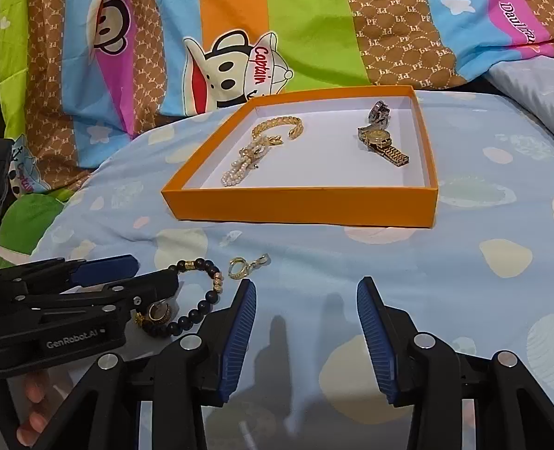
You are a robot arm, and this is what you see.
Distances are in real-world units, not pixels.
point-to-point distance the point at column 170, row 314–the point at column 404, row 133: 10.4 in
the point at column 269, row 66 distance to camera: 18.1 in
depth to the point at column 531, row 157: 7.2 in
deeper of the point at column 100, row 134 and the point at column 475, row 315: the point at column 100, row 134
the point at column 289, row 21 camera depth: 16.3 in
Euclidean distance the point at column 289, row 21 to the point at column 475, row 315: 20.0 in
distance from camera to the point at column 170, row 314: 6.9 in
